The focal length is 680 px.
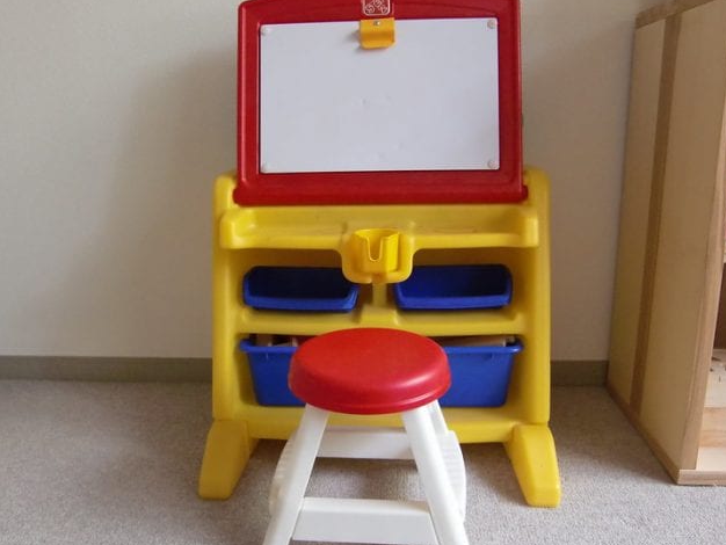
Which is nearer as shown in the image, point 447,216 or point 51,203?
point 447,216

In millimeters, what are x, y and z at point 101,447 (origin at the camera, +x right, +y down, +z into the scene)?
(-432, 289, 1121)

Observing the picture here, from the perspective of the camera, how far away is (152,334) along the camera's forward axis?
135 centimetres

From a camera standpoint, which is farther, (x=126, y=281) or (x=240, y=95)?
(x=126, y=281)

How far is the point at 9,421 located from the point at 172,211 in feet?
1.56

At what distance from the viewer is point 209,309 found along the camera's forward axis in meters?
1.33

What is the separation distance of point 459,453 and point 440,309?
216 mm

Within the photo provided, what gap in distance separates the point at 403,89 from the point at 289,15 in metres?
0.21

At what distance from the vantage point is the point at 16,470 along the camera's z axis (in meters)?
1.06

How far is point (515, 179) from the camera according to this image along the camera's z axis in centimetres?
103

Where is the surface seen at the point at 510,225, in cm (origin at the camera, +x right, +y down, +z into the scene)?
(21, -7, 100)

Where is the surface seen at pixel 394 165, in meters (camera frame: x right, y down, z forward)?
(0.05, -0.16, 1.05)

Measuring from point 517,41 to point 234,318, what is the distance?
59 centimetres

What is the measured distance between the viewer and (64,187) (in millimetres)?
1279

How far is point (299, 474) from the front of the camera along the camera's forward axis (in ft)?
2.62

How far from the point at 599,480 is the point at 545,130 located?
59 cm

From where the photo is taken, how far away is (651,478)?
3.32 ft

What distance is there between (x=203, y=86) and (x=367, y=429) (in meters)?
0.67

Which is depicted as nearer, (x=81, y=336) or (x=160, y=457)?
(x=160, y=457)

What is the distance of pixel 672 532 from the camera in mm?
891

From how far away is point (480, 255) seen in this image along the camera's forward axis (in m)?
1.11
